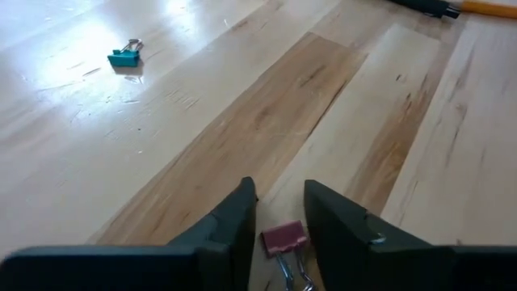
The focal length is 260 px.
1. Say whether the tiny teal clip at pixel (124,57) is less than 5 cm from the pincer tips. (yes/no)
no
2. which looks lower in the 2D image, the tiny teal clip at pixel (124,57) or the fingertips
the fingertips
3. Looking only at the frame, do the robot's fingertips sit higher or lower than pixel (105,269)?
higher
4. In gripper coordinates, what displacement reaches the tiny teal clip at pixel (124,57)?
8.6 cm to the left, 5.3 cm up, 5.7 cm forward
